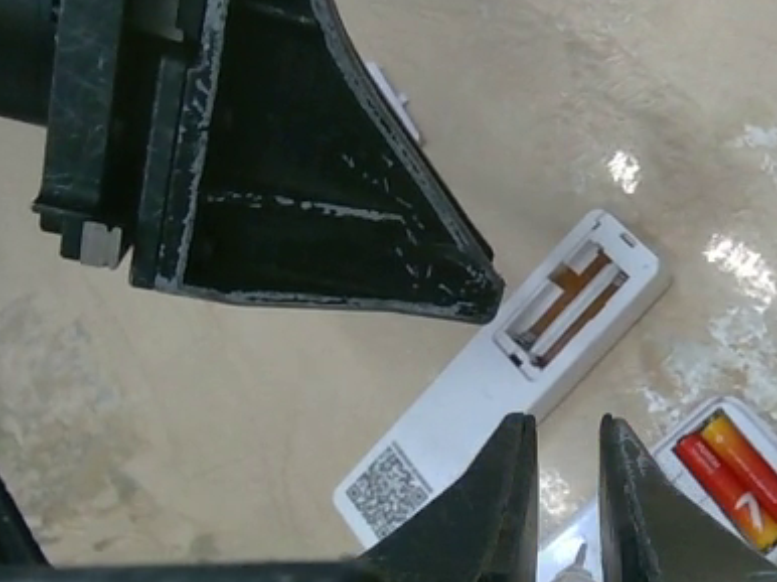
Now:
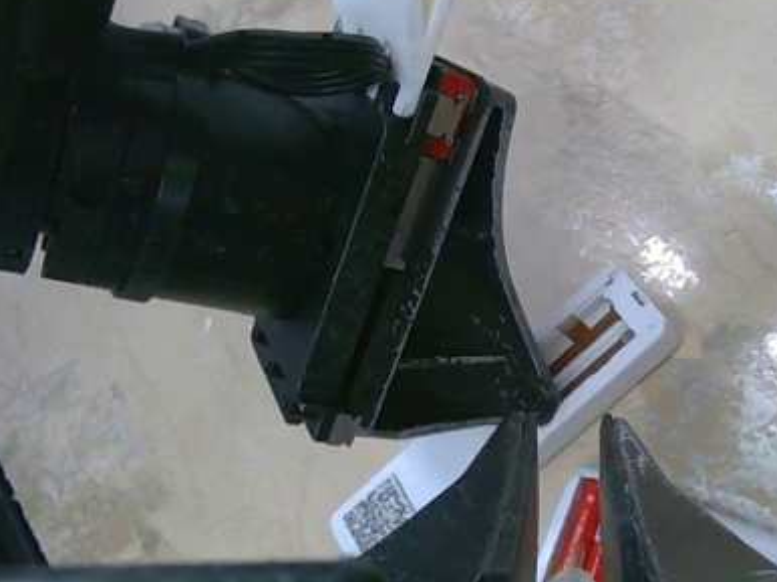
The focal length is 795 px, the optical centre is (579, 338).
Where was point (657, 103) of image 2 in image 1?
[669, 60]
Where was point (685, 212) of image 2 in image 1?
[695, 182]
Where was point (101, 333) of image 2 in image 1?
[61, 265]
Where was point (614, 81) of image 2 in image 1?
[624, 31]
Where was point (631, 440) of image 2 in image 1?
on the gripper
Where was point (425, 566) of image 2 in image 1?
on the gripper
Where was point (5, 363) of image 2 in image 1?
out of view
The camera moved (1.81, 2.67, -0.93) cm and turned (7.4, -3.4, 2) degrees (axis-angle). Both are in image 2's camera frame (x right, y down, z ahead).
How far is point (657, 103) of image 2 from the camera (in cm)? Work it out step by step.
In image 1: (669, 60)
Lens distortion: small
Without the rotation = (669, 60) rotated by (-7.4, 3.4, -2) degrees = (705, 165)
Shift in y = 165 - 103 = 62 px
Pixels from centre = 165 - 338 = -173 px
Depth = (focal length * move down - pixels from centre * move ahead) / shift = (795 * 2.67 - (-173) * (-0.93)) / 62 = (2122.65 - 160.89) / 62 = 1961.76 / 62 = 31.6 cm
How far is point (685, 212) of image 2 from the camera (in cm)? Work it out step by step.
In image 1: (695, 182)
Lens distortion: small
Without the rotation = (695, 182) rotated by (-7.4, 3.4, -2) degrees = (738, 281)
Shift in y = 281 - 212 = 69 px
Pixels from centre = 281 - 338 = -57 px
Depth = (focal length * move down - pixels from centre * move ahead) / shift = (795 * 2.67 - (-57) * (-0.93)) / 69 = (2122.65 - 53.01) / 69 = 2069.64 / 69 = 30.0 cm
